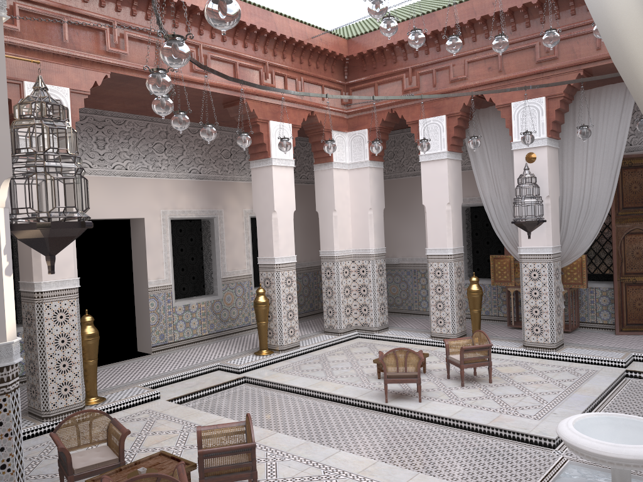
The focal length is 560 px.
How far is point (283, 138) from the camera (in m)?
3.134
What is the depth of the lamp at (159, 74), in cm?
204.8
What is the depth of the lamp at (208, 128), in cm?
266.3
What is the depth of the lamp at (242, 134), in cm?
294.4
